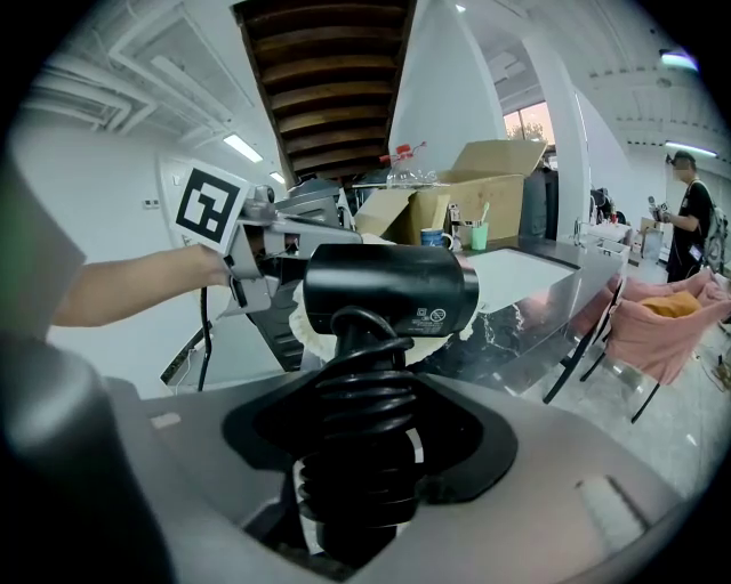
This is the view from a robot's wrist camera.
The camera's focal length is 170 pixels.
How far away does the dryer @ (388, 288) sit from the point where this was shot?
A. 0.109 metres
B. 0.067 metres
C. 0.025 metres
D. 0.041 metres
A.
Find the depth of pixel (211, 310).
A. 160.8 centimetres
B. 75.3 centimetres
A.
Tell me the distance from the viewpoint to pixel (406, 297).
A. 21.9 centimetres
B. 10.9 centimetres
B.
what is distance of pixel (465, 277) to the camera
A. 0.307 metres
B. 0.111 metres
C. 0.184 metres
B.
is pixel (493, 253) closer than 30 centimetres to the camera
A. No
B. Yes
A.
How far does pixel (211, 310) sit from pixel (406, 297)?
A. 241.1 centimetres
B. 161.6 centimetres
A.
